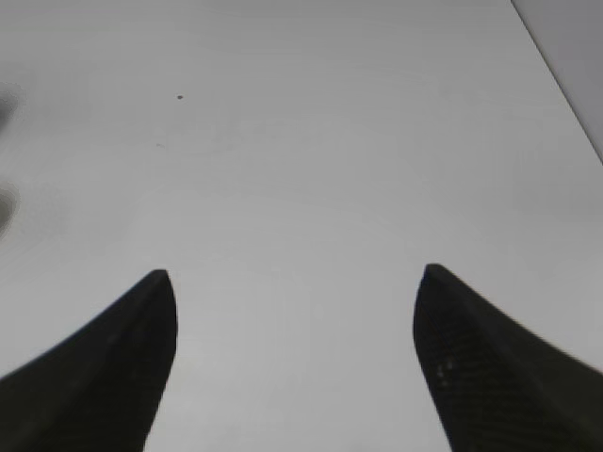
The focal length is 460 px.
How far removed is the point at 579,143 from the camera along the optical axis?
0.43m

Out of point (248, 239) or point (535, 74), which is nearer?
point (248, 239)

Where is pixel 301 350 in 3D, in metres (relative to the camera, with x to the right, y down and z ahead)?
(-0.002, 0.098, 0.319)

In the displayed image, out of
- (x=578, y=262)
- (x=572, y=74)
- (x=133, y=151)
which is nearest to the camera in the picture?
(x=578, y=262)

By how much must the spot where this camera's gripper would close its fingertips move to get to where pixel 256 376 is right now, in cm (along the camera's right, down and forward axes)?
(-3.0, 8.6, 18.8)

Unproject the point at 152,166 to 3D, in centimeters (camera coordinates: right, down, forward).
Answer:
(-13.6, -3.8, 41.7)

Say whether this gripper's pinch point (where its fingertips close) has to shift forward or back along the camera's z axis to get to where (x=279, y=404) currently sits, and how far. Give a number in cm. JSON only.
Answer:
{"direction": "forward", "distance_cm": 17.8}

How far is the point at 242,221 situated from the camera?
382mm

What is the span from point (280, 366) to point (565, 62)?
41.9 cm

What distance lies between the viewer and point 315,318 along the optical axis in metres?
0.33

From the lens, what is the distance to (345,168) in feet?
1.36

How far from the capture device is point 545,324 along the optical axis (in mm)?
329

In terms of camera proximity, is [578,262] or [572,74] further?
[572,74]

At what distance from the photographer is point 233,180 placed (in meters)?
0.41

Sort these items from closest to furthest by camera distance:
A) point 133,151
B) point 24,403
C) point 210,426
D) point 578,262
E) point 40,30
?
point 24,403 < point 210,426 < point 578,262 < point 133,151 < point 40,30

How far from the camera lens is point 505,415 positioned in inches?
3.05

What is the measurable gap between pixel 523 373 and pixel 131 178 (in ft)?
1.27

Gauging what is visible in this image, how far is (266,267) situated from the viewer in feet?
1.17

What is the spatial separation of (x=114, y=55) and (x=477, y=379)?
528 millimetres

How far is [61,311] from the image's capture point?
0.34m

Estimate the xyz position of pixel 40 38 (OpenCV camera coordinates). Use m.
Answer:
(-0.300, -0.195, 0.532)

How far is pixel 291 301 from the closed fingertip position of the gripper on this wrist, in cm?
22.3

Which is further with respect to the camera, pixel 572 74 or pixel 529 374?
pixel 572 74

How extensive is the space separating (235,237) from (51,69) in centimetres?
30.4

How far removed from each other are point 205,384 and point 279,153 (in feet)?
0.69

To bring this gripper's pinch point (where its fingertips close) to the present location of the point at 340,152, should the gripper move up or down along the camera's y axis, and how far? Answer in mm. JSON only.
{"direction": "up", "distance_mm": 78}
